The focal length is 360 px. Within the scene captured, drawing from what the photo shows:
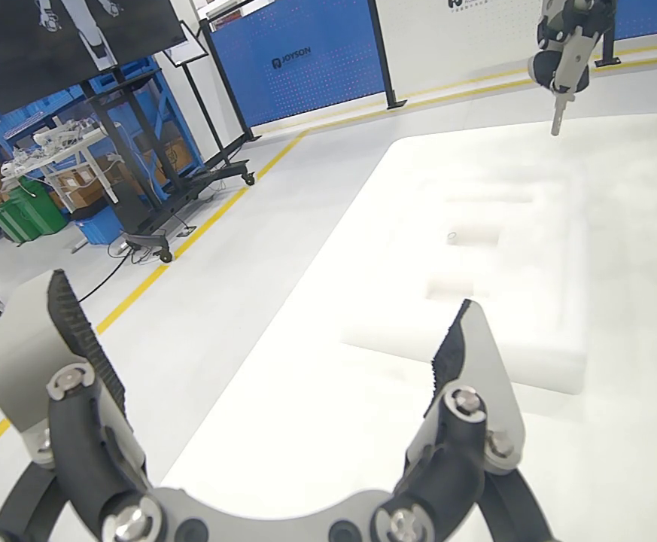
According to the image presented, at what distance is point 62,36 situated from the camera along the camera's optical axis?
1.632 m

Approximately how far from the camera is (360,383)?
332 millimetres

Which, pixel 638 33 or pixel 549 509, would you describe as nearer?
pixel 549 509

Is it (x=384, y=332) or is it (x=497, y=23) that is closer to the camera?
(x=384, y=332)

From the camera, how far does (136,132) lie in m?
2.330

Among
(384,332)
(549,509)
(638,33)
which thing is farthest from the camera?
(638,33)

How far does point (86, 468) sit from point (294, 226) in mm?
1934

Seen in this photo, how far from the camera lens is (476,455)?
7.6cm

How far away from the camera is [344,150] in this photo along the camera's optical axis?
2.735 m

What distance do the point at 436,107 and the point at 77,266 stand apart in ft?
9.802

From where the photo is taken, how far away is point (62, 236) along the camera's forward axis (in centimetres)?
326.6

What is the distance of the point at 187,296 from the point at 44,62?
1361mm

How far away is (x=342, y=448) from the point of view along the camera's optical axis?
11.24 inches

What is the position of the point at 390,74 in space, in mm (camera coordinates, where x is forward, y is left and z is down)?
(3042, -503, -1594)

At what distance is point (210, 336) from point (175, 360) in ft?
0.535

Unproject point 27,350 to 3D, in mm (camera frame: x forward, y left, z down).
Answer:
(74, 71, 19)

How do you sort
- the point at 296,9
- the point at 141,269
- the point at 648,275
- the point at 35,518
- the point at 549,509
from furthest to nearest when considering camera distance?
the point at 296,9 > the point at 141,269 > the point at 648,275 > the point at 549,509 > the point at 35,518

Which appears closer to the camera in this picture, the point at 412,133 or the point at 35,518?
the point at 35,518

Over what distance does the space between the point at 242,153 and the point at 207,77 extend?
0.762 meters

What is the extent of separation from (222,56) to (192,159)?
1108 mm

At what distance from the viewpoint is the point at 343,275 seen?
1.530 ft

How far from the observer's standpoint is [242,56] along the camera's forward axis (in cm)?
332.3

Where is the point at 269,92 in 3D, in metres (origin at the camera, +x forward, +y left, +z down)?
(3.488, 0.573, -1.739)
